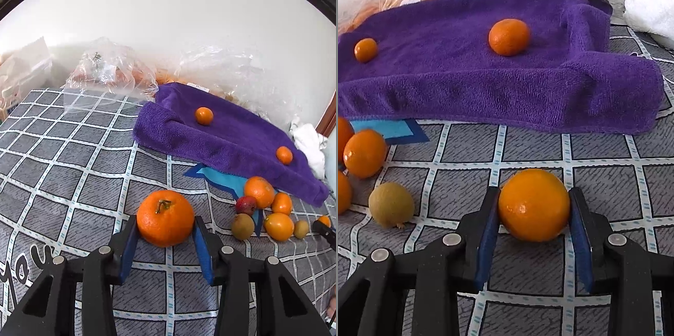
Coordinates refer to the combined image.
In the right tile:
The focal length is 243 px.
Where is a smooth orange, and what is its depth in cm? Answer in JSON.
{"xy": [534, 207], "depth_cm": 9.7}
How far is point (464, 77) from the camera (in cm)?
15.2
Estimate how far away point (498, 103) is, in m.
0.160
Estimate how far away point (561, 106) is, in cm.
14.9
